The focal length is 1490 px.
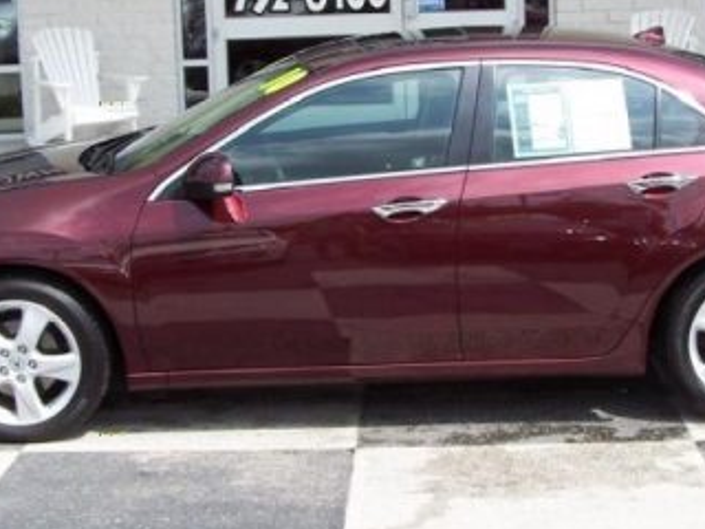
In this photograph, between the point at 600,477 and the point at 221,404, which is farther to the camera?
the point at 221,404

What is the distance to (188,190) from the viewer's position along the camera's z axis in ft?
18.5

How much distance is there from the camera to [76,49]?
38.9ft

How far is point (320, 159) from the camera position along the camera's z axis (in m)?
5.71

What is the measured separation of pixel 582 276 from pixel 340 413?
3.96 ft

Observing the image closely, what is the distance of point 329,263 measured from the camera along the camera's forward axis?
5.59m

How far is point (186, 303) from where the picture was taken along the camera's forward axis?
222 inches

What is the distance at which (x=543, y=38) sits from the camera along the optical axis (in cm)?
602

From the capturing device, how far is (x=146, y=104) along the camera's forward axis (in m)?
12.2

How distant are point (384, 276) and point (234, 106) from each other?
1.02 meters

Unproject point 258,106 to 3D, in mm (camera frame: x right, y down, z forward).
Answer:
(-366, -615, 5800)

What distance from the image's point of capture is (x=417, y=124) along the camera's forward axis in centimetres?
576

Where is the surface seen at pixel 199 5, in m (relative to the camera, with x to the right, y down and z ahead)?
(-1.26, -2.12, 12.14)

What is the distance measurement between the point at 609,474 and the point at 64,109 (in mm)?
6949

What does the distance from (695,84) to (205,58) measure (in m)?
6.97

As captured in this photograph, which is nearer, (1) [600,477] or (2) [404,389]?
(1) [600,477]

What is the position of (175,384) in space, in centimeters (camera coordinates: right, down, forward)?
(-68, 46, 576)

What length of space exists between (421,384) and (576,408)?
71 cm

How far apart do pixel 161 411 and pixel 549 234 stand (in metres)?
1.82

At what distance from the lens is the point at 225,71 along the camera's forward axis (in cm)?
1224
